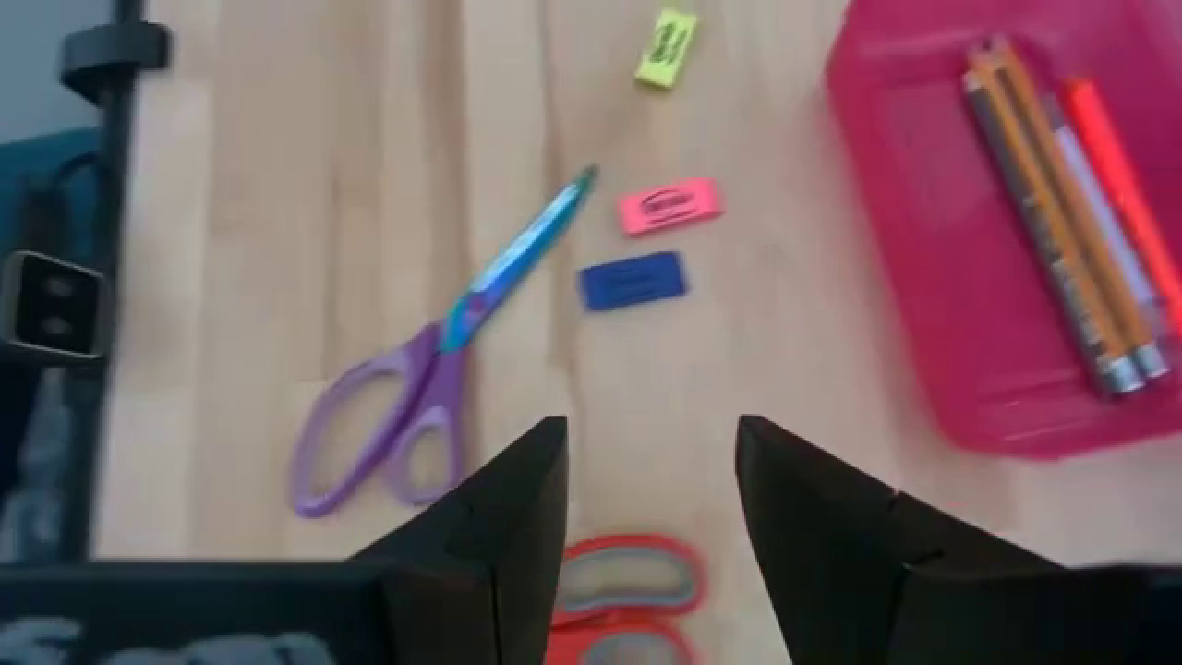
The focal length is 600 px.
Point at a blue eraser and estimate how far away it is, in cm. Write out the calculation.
Position in the image: (625, 283)
Opposite edges: (582, 292), (680, 271)
Size in pixels = √((680 − 582)² + (292 − 271)²) = 100 px
True size ≈ 4.8 cm
Distance = focal length × true size ÷ size in pixels = 600 × 4.8 ÷ 100 = 28.8 cm
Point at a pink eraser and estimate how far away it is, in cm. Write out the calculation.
Position in the image: (658, 209)
Opposite edges: (621, 218), (716, 194)
Size in pixels = √((716 − 621)² + (218 − 194)²) = 98 px
True size ≈ 4.8 cm
Distance = focal length × true size ÷ size in pixels = 600 × 4.8 ÷ 98 = 29.4 cm
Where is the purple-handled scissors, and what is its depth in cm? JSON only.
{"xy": [429, 359], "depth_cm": 28.2}
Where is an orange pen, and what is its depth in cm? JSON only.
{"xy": [1081, 95], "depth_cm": 28.4}
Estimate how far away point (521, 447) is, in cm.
9.0
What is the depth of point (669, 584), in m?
0.260
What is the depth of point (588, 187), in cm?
30.3
